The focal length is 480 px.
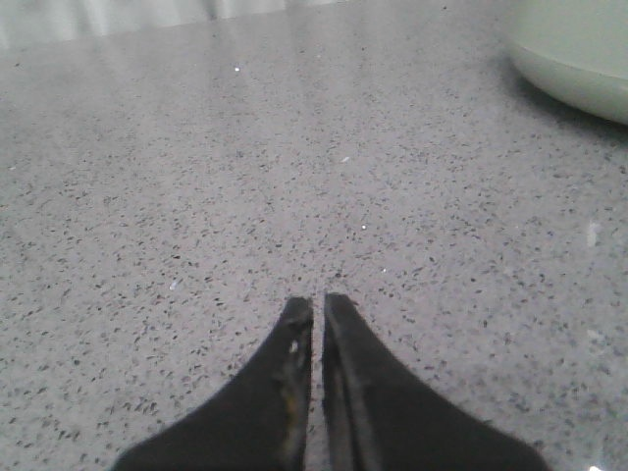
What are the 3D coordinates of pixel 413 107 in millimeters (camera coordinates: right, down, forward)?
(66, -73, 325)

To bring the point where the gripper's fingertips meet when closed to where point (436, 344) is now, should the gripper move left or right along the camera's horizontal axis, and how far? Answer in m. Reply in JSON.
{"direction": "right", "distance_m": 0.042}

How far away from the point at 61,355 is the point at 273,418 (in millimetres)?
152

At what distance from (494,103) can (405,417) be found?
0.288 meters

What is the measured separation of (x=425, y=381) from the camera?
0.513ft

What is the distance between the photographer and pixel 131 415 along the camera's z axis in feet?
0.521

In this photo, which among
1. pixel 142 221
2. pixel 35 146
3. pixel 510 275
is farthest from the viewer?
pixel 35 146

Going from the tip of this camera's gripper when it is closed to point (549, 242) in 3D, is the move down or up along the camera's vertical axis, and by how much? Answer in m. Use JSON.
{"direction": "up", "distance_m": 0.022}

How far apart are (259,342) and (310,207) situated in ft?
0.279

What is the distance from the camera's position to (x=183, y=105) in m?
0.379

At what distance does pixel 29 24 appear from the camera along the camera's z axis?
1.966ft

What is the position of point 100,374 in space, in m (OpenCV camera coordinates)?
(-0.076, 0.056, 0.173)

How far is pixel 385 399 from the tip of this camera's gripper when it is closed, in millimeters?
49

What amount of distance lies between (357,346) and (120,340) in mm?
131

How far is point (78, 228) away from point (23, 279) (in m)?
0.039

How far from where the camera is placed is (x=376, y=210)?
23.5 centimetres

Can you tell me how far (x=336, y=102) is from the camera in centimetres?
34.8

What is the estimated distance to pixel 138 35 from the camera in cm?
58.3

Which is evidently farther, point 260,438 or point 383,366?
point 383,366

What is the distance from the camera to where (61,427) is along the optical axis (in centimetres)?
15.8

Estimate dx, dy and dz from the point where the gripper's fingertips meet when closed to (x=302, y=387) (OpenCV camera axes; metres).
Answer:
(-0.001, -0.006, -0.041)

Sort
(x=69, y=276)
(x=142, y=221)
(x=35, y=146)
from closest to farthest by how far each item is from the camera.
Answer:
(x=69, y=276) < (x=142, y=221) < (x=35, y=146)

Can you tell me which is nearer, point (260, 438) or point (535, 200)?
point (260, 438)

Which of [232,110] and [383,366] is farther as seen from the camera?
[232,110]

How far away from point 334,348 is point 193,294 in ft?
0.408

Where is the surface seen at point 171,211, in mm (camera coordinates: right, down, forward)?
(-75, -2, 255)

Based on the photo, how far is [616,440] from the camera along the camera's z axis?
134mm
